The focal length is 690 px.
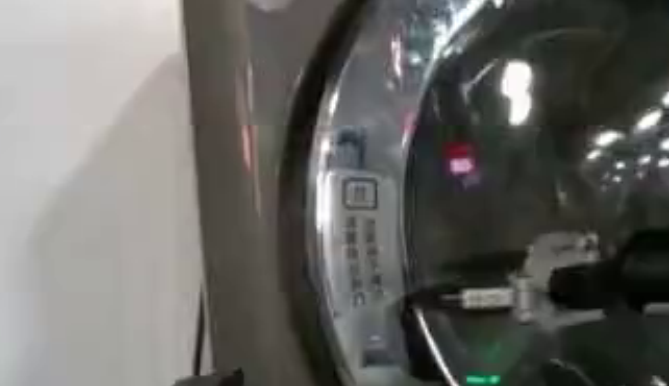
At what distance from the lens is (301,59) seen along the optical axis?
529 millimetres

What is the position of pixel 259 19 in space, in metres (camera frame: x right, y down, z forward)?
(-0.056, -0.130, 0.528)

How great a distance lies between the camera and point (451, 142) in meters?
0.565

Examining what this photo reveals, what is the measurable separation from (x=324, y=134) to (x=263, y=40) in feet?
0.278

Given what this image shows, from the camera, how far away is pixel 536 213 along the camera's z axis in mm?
572

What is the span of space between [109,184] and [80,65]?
0.227 metres

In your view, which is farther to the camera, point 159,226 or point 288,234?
point 159,226

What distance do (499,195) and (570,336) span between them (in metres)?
0.129

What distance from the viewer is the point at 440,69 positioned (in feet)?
1.803

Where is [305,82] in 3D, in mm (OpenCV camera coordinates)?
(-21, -83, 528)

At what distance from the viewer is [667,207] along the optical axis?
0.582 metres

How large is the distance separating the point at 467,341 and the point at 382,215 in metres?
0.119

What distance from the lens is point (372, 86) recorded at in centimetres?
52.8

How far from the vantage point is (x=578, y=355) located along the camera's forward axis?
548mm

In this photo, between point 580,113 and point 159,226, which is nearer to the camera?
point 580,113

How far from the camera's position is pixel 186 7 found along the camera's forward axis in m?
0.544

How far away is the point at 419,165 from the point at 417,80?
2.72 inches

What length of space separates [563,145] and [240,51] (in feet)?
0.926

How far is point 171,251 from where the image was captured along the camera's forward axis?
1299mm

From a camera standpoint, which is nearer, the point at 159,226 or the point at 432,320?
the point at 432,320

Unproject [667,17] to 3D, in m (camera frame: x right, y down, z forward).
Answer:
(0.298, -0.156, 0.603)
